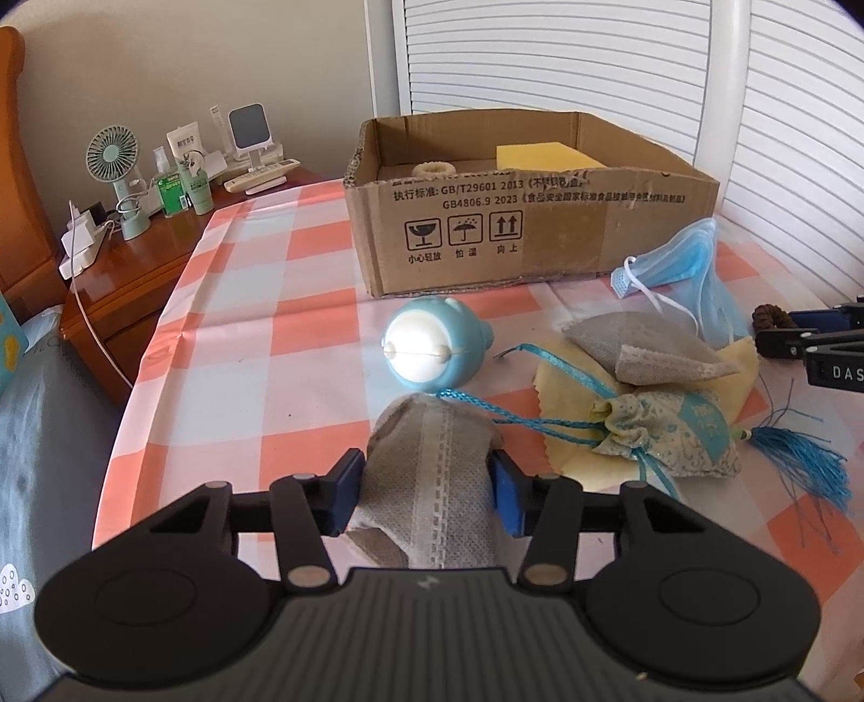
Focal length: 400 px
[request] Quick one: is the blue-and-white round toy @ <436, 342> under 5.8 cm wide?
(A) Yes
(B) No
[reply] A
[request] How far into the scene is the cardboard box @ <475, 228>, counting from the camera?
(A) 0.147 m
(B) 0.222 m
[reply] B
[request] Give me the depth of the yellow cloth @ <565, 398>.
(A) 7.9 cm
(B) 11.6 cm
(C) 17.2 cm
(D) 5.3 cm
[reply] C
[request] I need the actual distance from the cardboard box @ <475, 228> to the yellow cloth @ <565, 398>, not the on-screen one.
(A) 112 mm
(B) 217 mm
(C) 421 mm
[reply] A
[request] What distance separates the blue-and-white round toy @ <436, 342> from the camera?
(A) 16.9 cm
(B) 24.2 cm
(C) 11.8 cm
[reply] A
